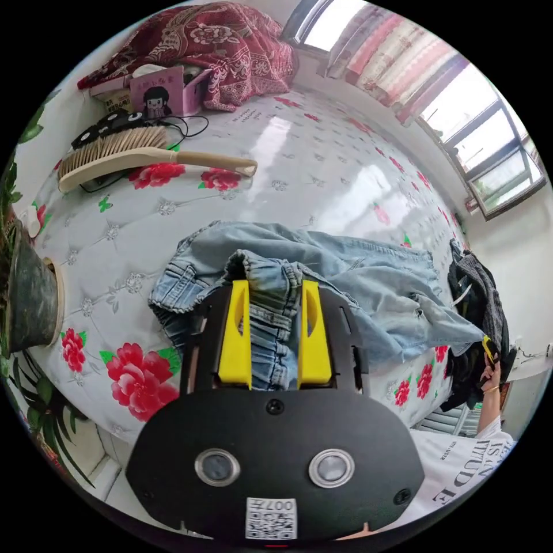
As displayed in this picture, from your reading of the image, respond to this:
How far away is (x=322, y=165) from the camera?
38.7 cm

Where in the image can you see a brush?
(138, 152)

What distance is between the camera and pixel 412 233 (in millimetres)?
468

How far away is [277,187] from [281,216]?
7.8cm

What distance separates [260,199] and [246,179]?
61 millimetres

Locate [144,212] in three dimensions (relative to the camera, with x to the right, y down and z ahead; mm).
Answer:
(-236, -120, 211)

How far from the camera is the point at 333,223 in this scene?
0.331 metres

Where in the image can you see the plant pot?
(26,294)

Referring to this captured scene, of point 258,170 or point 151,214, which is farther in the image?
point 258,170

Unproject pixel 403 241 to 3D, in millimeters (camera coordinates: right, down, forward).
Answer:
(408, -128, 426)

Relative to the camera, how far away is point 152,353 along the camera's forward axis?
0.172 metres

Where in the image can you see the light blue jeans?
(345, 276)

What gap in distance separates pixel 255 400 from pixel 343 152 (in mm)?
705

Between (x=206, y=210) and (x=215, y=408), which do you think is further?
(x=206, y=210)

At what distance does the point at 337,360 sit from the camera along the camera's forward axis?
0.220 ft

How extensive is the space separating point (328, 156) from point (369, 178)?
17.9cm

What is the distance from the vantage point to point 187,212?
0.237 m

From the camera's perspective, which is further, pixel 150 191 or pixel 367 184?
pixel 367 184

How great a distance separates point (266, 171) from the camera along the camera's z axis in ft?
1.024

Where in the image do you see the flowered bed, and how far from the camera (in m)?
(299, 167), 0.352 m

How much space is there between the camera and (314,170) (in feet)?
1.200
